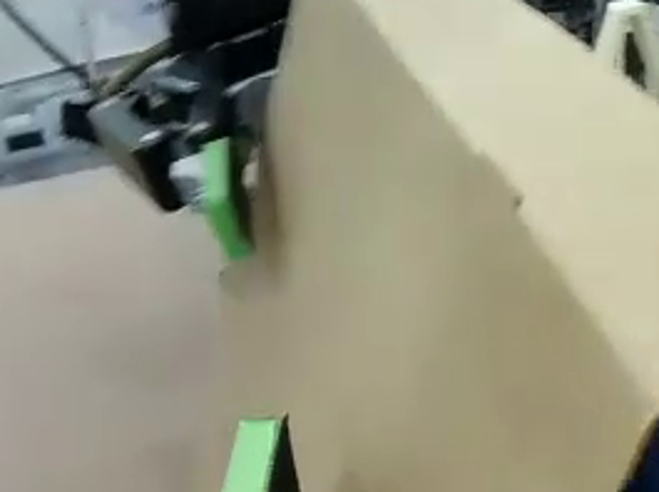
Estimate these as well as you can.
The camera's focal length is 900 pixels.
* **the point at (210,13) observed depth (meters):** 0.35
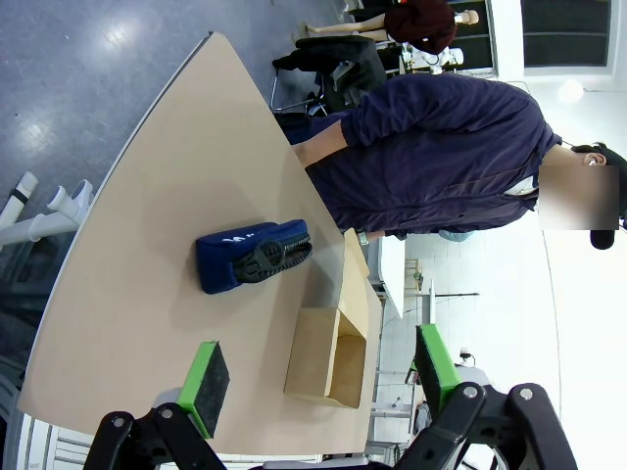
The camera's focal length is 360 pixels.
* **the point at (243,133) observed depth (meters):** 0.57
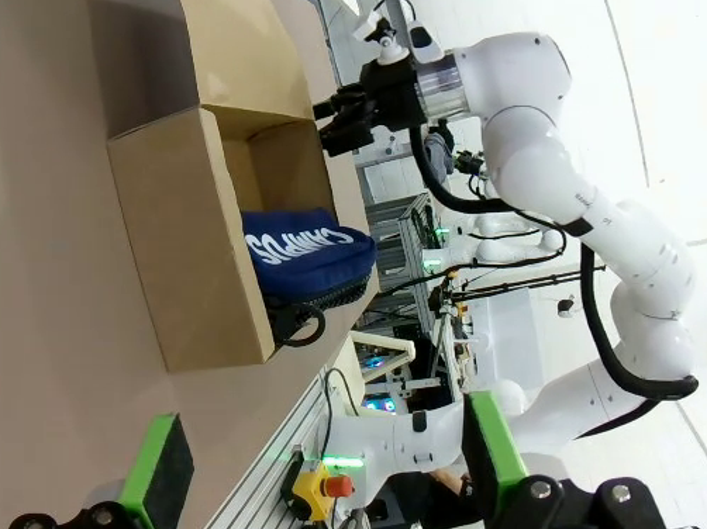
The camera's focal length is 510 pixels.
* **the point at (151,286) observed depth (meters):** 0.35
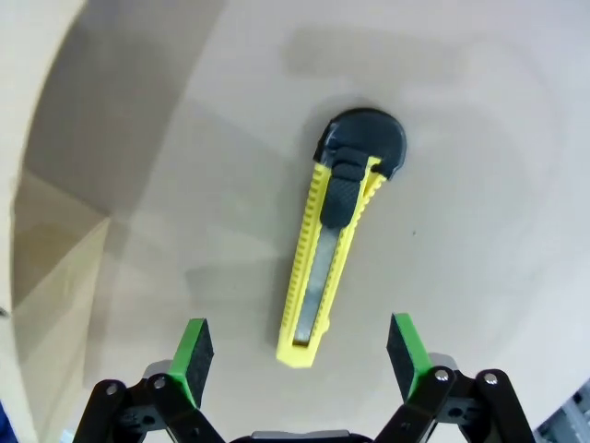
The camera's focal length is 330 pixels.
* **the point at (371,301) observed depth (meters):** 0.18
